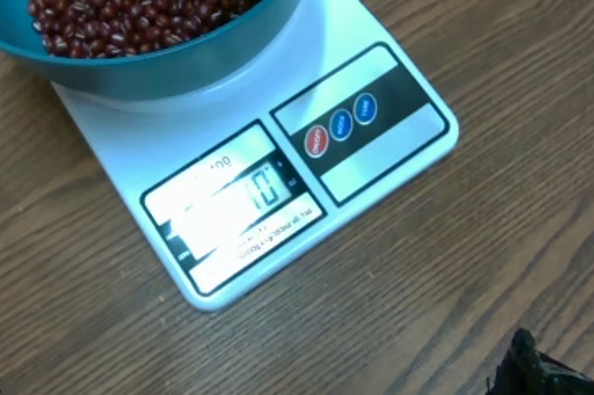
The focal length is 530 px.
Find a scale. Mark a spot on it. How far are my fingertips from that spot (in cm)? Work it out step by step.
Where the fingertips would meet: pixel (247, 372), depth ≈ 9.5 cm
Scale: pixel (247, 164), depth ≈ 24.9 cm
Ahead = object depth − fingertip depth = 24.9 − 9.5 = 15.4 cm
Right of the fingertips ≈ -0.1 cm
Down from the fingertips ≈ -4.3 cm
Straight-line distance = √(ahead² + right² + down²) = √(15.4² + (-0.1)² + (-4.3)²) = 16.0 cm
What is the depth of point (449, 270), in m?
0.24
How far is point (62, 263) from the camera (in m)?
0.26
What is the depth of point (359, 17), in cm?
26.8
